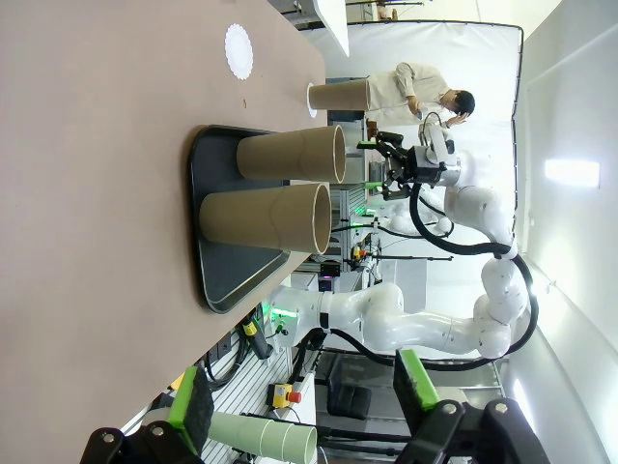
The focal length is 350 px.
In three-dimensional space, how far apart are the bare coaster near <238, 50> and the surface at <355, 379> in millimeters?
Answer: around 3020 mm
Looking at this photo, what's the depth of the bare coaster near <238, 50> in millimeters?
Answer: around 518 mm
which is nearer, the surface at <252, 80> or the surface at <593, 316>
Answer: the surface at <252, 80>
